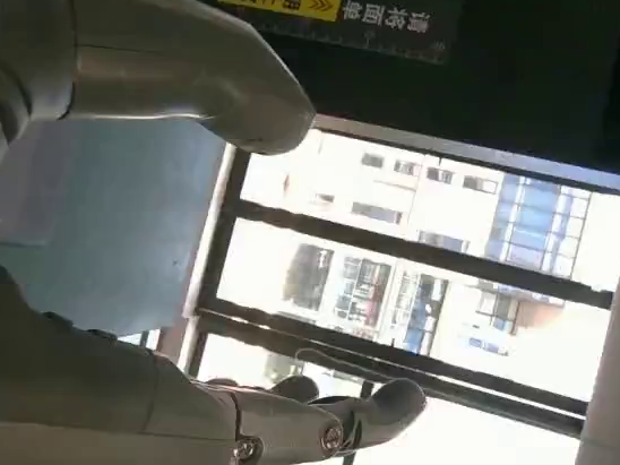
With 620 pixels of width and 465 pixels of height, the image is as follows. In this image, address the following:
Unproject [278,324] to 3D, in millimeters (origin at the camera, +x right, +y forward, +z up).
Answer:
(-156, 2448, -462)

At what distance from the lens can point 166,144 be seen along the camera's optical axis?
0.623 m

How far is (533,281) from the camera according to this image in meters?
2.389

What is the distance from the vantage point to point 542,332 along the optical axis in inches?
92.99

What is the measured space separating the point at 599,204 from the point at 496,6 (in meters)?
2.420

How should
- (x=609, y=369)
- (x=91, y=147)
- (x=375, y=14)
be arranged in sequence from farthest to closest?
(x=609, y=369)
(x=91, y=147)
(x=375, y=14)

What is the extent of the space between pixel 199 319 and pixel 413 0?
2302mm

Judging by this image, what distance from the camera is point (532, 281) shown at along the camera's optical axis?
7.841ft

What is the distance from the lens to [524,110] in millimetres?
326

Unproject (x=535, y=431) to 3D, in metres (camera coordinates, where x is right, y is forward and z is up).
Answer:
(1.049, 2.232, -0.927)

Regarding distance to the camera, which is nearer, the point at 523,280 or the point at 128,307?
the point at 128,307

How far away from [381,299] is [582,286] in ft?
3.162

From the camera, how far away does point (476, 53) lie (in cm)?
33.4

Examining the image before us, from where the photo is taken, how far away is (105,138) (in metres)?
0.492

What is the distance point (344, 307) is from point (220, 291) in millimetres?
665

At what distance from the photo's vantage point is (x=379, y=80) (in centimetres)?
34.5

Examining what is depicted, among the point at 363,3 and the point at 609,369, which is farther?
the point at 609,369

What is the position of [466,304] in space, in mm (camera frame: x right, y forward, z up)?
(783, 2437, -364)

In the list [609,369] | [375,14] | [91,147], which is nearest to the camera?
[375,14]

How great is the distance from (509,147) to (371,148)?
7.661 feet

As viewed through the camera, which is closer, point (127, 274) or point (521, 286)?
point (127, 274)

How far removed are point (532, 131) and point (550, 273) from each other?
2323 mm

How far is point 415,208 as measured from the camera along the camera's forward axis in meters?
2.546
